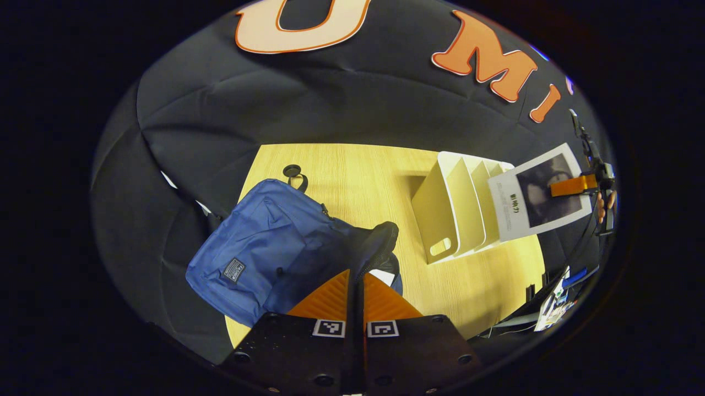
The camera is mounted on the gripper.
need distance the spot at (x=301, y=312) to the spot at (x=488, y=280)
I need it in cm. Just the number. 57.4
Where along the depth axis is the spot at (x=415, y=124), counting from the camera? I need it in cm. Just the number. 48.4
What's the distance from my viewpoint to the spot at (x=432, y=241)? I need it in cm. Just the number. 38.2
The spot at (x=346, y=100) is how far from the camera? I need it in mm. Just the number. 402
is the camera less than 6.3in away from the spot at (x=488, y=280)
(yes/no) No
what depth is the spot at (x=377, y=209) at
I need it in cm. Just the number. 47.7
